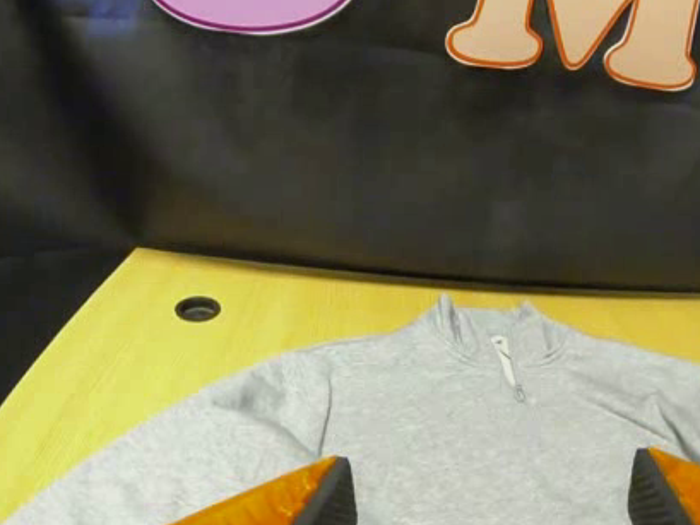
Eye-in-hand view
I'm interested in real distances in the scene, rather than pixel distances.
How far apart, point to point, are point x=62, y=281 and point x=303, y=452? Answer: About 17.6 inches
How far apart, point to point, are point x=89, y=43 and point x=201, y=166? Answer: About 8.7 inches
How far apart, point to point, are point x=474, y=123 and point x=84, y=265? Answer: About 21.2 inches
Guess how far point x=303, y=452 is from the lens. Answer: About 16.2 inches
Which object has the greater depth, point x=89, y=43 or point x=62, y=281? Answer: Point x=62, y=281
What's the distance from my viewpoint to point x=201, y=166? Answer: About 24.7 inches
Depth to point x=474, y=123, please. Answer: About 22.9 inches
How far from the camera would you say point x=84, y=265 is? Answer: About 26.6 inches
